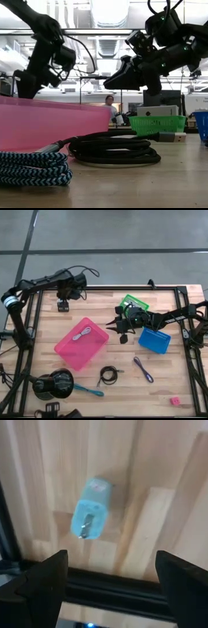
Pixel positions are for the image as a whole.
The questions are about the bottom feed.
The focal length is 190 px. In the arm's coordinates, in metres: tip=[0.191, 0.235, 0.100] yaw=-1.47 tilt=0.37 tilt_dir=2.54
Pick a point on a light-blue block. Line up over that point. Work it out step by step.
Light-blue block: at (91, 510)
Spot straight below the gripper: (130, 487)
Offset right in the image ≈ -0.028 m
Offset up in the image ≈ -0.003 m
Image right, in the arm's axes = (cos(yaw), sin(yaw)) = (cos(-1.47), sin(-1.47)) = (0.101, -0.995)
Image up, in the arm's axes = (-sin(yaw), cos(yaw)) = (0.995, 0.101)
Move = offset right · image right + offset up · image up = -0.028 · (0.101, -0.995) + (-0.003) · (0.995, 0.101) = (-0.006, 0.028) m
Target = tip + move = (0.191, 0.235) + (-0.006, 0.028) = (0.185, 0.263) m
Distance to move = √((-0.006)² + 0.028²) = 0.029 m
Already lined up (within 0.02 m)? 0.029 ≥ 0.02, so no
